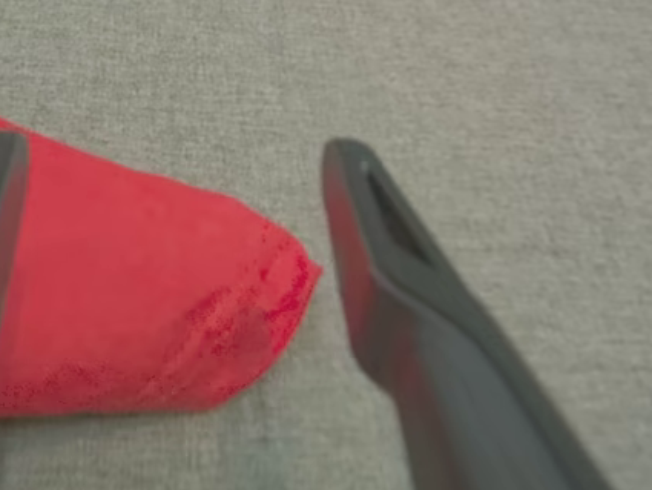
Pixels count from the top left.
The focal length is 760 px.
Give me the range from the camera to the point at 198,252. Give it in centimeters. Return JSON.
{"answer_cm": 14.9}
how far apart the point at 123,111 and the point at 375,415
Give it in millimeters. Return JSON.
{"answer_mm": 87}
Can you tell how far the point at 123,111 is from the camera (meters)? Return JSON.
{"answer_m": 0.173}
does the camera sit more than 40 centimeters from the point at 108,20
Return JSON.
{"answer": false}
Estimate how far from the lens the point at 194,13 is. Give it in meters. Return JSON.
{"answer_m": 0.196}
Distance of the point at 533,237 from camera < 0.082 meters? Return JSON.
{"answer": false}
